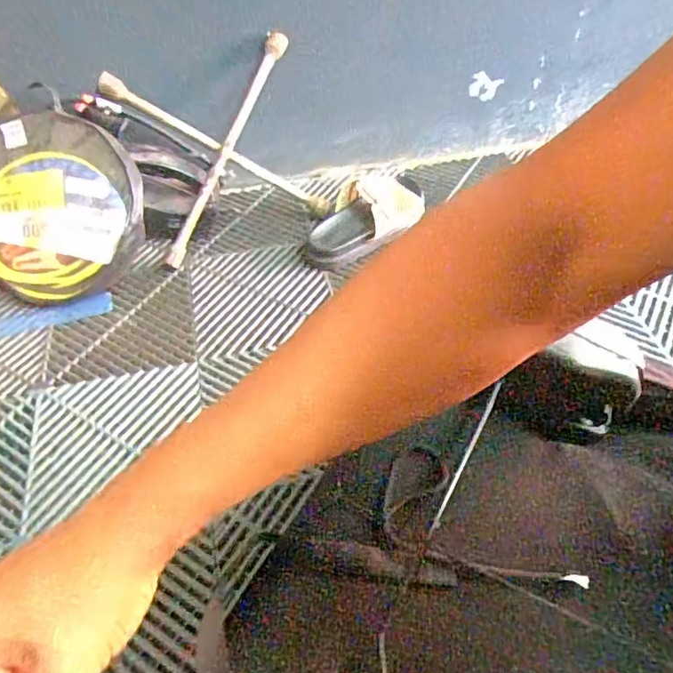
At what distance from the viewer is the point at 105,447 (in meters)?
0.651

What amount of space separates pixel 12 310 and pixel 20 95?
0.302 m

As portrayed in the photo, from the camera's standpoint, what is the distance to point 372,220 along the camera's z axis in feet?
2.800

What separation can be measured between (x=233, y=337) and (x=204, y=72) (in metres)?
0.464

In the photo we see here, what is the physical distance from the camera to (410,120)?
3.267 ft

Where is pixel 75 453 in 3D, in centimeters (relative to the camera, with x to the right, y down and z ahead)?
(-30.6, 13.7, 64.6)

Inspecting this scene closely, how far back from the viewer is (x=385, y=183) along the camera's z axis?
891mm

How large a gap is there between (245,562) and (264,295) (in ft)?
1.517

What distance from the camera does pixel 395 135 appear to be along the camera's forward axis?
1038 mm

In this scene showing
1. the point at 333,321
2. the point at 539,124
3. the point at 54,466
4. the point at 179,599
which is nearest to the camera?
the point at 333,321

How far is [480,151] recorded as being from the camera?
42.07 inches

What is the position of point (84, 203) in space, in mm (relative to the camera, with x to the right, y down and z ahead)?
(-348, -185, 762)

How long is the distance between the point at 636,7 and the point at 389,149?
18.86 inches

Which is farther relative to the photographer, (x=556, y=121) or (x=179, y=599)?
(x=556, y=121)

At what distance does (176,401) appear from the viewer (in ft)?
2.275

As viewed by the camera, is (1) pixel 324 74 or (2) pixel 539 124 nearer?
(1) pixel 324 74

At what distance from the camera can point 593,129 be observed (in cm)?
24.1

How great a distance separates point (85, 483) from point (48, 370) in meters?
0.175

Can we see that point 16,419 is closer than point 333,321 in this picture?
No

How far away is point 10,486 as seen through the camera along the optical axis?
61.9cm

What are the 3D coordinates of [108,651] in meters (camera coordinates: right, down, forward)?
(-0.105, 0.145, 0.255)

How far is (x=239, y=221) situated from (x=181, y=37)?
279 mm

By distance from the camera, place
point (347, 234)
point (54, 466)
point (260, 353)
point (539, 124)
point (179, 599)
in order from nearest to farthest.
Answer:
point (179, 599), point (54, 466), point (260, 353), point (347, 234), point (539, 124)
